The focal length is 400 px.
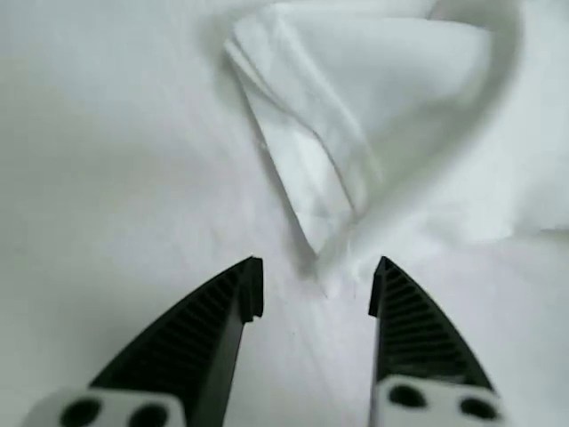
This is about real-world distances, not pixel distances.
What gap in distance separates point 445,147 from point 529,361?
0.131 metres

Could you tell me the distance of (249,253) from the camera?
211 millimetres

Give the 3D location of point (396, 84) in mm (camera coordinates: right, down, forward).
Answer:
(50, -56, 178)

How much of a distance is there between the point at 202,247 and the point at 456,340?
5.77 inches

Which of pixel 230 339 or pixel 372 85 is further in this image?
pixel 372 85

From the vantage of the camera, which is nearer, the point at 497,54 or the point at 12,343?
the point at 497,54

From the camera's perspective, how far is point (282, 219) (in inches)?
7.99

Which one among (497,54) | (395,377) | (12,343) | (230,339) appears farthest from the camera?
(12,343)

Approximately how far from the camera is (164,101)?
189mm

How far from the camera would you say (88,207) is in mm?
210

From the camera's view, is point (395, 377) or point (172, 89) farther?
point (172, 89)

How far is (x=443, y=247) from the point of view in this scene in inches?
7.93

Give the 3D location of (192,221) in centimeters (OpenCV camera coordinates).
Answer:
(-4.7, 0.5, 20.8)

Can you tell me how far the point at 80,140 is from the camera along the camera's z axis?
0.650ft

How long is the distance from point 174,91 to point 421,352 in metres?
0.154

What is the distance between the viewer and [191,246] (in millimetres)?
212

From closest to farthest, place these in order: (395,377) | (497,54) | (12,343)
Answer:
(395,377)
(497,54)
(12,343)

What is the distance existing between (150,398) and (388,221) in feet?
0.490

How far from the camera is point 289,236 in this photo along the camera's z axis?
20.6cm

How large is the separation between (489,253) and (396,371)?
0.466 feet

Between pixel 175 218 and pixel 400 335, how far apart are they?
14.3cm

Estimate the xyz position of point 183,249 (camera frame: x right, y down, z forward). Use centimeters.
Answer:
(-5.3, 2.0, 21.3)

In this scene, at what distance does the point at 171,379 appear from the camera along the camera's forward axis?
3.27 inches
